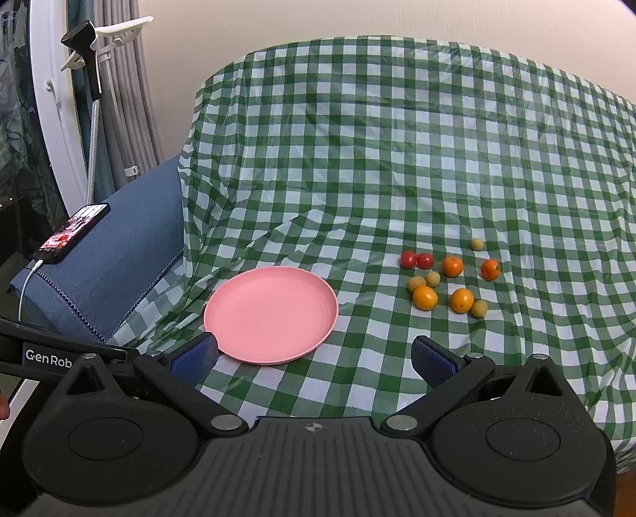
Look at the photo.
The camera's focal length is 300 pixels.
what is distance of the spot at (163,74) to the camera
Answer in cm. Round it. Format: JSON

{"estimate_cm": 85}

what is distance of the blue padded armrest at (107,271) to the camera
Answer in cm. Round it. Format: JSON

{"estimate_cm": 37}

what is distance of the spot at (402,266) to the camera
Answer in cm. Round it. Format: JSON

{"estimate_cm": 53}

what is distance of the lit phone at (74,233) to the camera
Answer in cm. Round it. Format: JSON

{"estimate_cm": 35}

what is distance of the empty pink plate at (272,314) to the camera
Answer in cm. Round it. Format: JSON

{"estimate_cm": 45}

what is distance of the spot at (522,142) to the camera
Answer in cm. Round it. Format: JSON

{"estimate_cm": 56}

